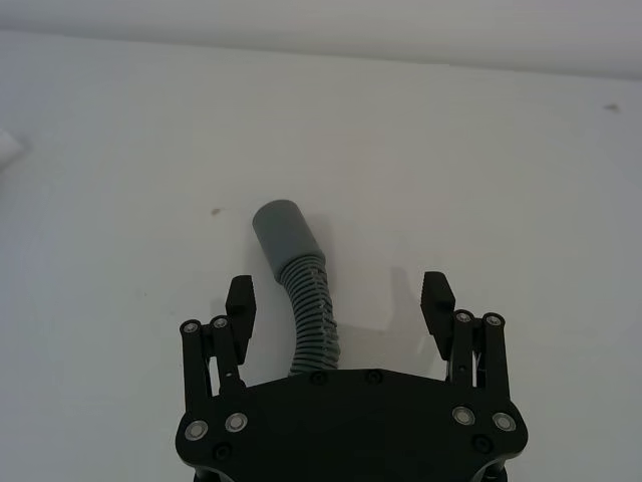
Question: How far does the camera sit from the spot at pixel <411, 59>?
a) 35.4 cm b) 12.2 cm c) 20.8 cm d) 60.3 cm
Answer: a

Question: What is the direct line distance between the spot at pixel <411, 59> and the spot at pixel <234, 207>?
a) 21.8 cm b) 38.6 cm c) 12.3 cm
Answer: a

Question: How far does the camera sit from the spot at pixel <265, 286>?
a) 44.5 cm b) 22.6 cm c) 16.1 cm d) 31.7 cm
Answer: b

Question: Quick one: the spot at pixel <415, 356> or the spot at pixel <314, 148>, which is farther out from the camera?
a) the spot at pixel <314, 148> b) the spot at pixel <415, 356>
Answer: a

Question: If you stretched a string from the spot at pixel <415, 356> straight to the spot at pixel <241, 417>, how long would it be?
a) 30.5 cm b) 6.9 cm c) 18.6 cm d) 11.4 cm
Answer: d

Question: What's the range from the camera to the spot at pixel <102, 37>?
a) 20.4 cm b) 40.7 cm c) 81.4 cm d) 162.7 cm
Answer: b

